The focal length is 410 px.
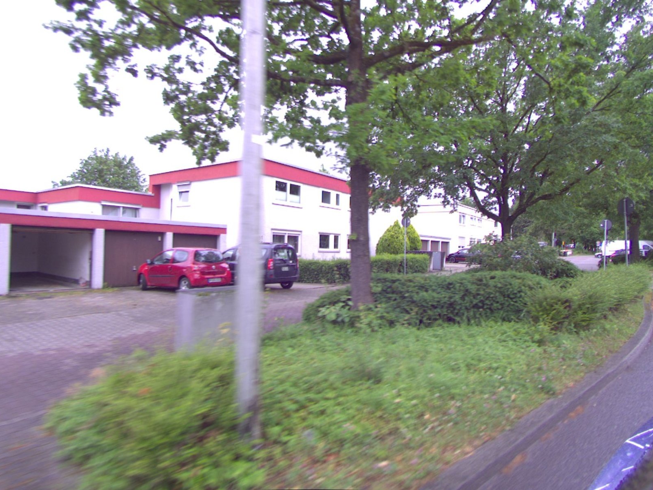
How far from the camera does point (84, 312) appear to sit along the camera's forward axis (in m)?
9.04

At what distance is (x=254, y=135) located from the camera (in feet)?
8.64

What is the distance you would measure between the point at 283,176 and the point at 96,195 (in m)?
11.1

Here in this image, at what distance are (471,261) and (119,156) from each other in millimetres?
49699

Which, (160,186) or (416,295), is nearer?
(416,295)

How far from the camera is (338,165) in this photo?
634 cm

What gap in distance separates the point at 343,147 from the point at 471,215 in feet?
152

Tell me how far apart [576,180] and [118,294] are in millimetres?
15854

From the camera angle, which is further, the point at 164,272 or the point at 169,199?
the point at 169,199

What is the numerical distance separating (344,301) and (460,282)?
1976 millimetres

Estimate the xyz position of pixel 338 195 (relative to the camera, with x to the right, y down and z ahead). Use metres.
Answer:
(0.79, -3.08, 26.23)

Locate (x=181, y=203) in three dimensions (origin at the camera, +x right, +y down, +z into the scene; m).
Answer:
(-8.72, -2.38, 24.00)

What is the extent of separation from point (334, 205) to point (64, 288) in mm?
15859

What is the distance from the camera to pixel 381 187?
15.5m

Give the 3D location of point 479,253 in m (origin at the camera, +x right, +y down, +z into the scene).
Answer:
(3.62, 0.19, 9.71)

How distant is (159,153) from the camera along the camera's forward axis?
8453 millimetres

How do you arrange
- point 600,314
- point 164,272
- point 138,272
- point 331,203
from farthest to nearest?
point 331,203
point 138,272
point 164,272
point 600,314

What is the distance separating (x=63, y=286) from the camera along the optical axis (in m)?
13.7

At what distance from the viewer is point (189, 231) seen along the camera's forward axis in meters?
16.8

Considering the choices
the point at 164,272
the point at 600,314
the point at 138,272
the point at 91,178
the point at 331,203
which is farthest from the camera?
the point at 91,178

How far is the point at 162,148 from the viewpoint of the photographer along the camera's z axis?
8435 millimetres

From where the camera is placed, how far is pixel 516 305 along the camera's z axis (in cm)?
621

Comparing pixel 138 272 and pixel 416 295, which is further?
pixel 138 272
